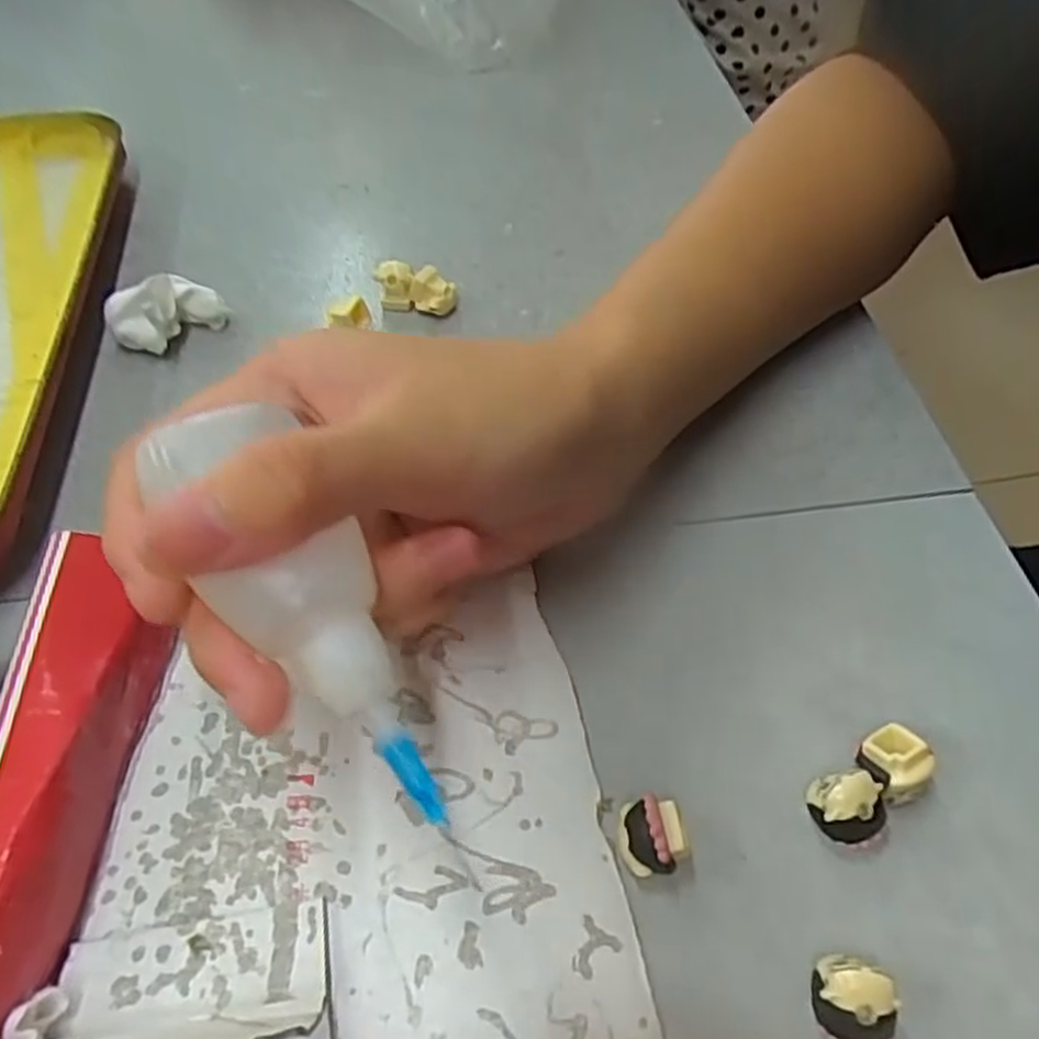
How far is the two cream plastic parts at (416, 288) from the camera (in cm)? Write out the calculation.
Edges: (374, 278), (457, 291)
True size ≈ 3.0 cm
Size in pixels = √((457 - 374)² + (291 - 278)²) = 84 px
Focal length ≈ 820 px
Depth = focal length · true size / size in pixels = 820 · 3.0 / 84 = 29.3 cm
